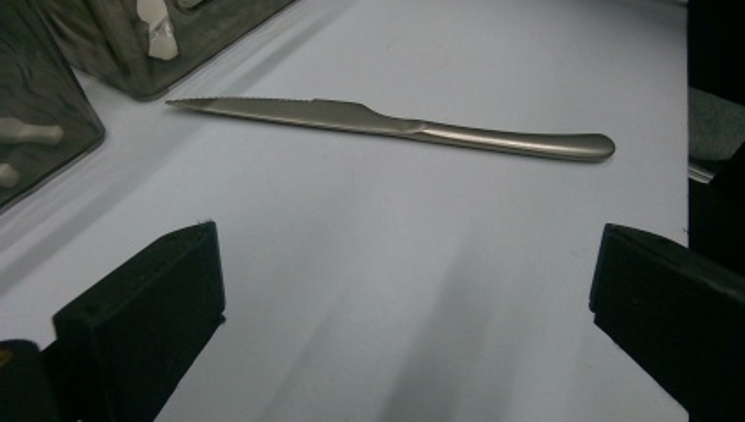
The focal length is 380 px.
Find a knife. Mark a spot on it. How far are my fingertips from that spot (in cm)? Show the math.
Where the fingertips would meet: at (407, 232), depth: about 11.2 cm
Knife: at (345, 116), depth: about 19.5 cm
Ahead = object depth - fingertip depth = 19.5 - 11.2 = 8.3 cm
Right of the fingertips: about -2.4 cm
Down from the fingertips: about -5.4 cm
Total distance = sqrt(ahead^2 + right^2 + down^2) = sqrt(8.3^2 + (-2.4)^2 + (-5.4)^2) = 10.2 cm
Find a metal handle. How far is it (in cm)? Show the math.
Position in the image: (591, 146)
Edges: (406, 134), (613, 149)
Apparent size = sqrt((613 - 406)^2 + (149 - 134)^2) = 208 px
Real size: about 11.2 cm
Depth = focal length * real size / apparent size = 380 * 11.2 / 208 = 20.5 cm
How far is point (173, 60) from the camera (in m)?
0.189
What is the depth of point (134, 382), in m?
0.062
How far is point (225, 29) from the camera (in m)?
0.211
